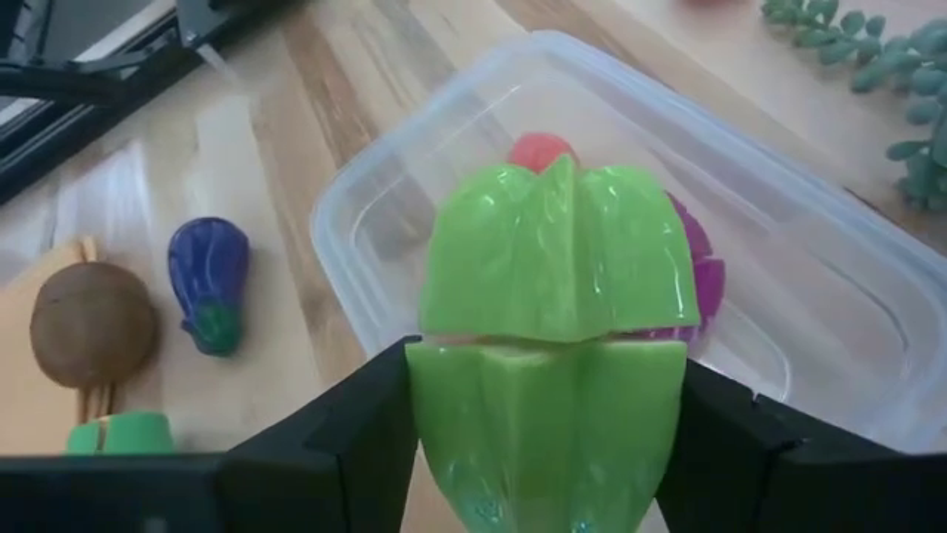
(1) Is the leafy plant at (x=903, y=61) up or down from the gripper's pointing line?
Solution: Shift up.
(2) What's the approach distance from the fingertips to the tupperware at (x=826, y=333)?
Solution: 1.5 inches ahead.
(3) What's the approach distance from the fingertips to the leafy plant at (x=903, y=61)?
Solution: 3.5 inches ahead.
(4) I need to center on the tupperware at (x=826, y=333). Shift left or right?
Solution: right
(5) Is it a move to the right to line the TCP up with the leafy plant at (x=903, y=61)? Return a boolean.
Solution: True
